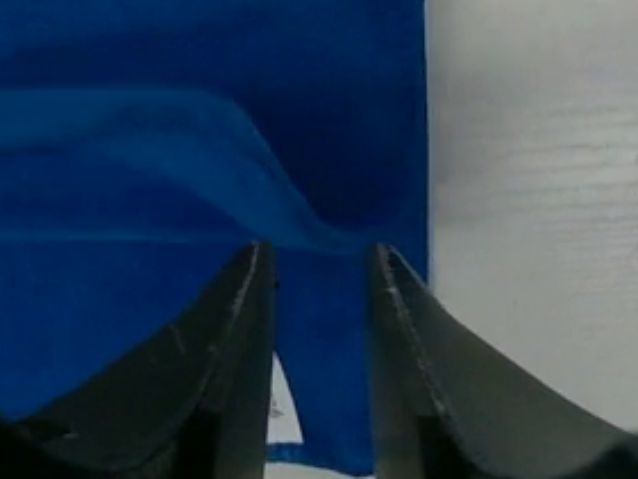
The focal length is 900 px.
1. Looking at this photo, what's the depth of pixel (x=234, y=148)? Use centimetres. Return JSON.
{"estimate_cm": 22.7}
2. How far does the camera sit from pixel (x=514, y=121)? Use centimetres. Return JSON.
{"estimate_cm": 21.9}
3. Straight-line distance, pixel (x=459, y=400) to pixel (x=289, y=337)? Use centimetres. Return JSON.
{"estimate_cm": 16.0}
